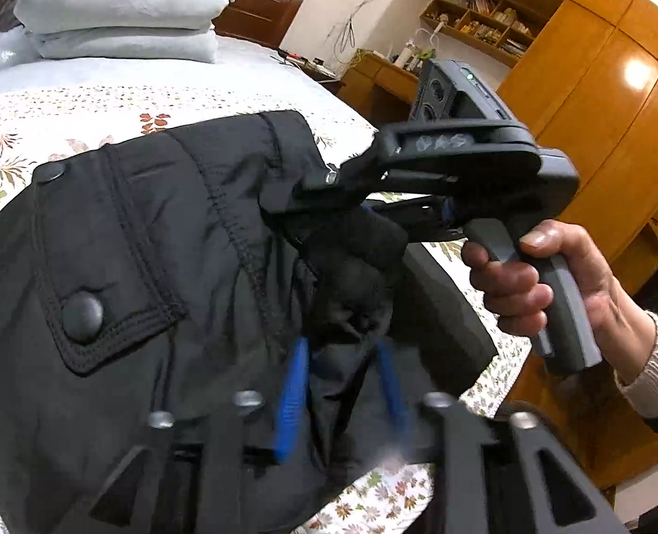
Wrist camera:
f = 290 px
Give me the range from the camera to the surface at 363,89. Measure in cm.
200.4 cm.
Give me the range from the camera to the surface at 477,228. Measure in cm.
13.7 cm.
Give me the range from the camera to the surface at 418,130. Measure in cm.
9.9 cm.
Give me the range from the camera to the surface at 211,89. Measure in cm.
53.7 cm.
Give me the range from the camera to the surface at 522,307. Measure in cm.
12.3 cm.
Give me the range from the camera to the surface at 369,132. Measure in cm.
77.1 cm.
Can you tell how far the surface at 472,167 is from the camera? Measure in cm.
10.1 cm.
